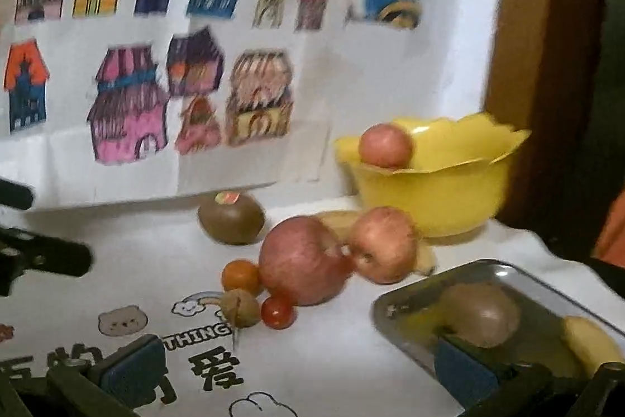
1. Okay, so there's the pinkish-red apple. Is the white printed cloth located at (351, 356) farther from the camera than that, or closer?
Closer.
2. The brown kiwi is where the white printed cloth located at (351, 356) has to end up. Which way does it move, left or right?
Left.
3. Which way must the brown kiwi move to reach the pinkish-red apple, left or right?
Right.
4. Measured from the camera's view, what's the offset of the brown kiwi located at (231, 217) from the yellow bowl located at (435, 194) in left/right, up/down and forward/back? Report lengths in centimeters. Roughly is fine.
Left: 19 cm, down: 2 cm and forward: 0 cm.
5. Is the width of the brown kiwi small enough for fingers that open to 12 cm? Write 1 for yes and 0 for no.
1
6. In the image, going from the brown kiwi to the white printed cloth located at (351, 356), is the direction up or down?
Down.
